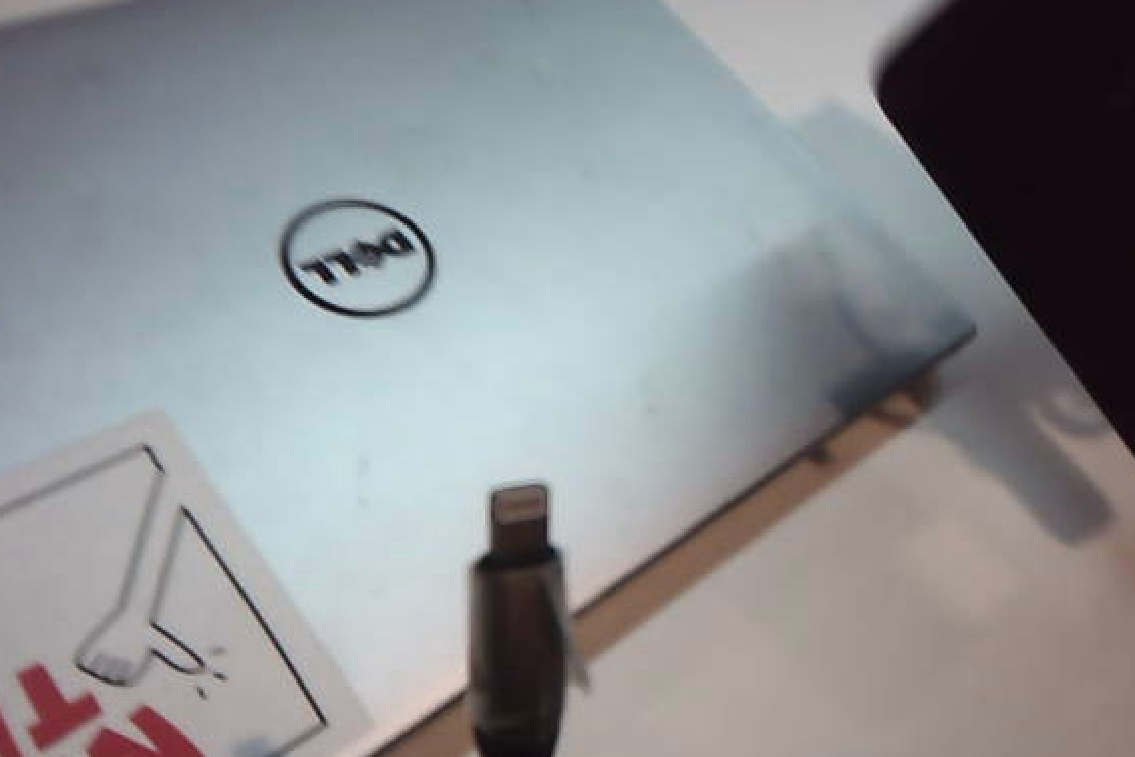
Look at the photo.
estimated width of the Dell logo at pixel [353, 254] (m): 0.040
